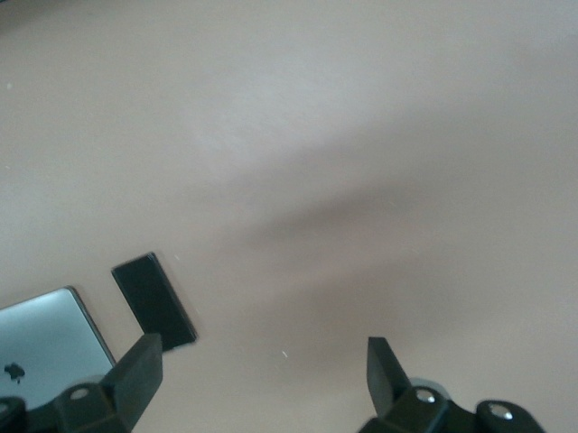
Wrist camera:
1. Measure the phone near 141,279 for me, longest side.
151 mm
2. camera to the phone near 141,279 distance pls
526 mm
